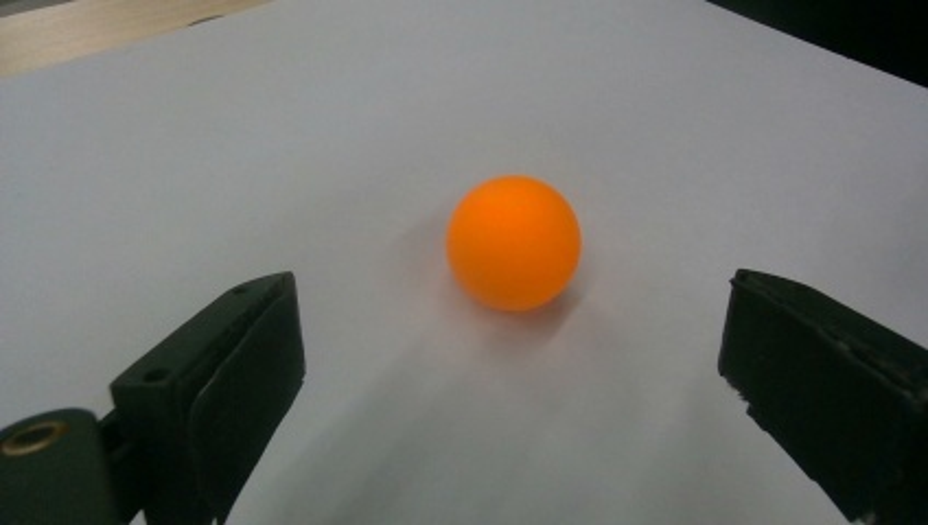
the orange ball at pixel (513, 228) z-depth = 0.126 metres
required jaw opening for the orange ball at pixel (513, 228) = 0.038 metres
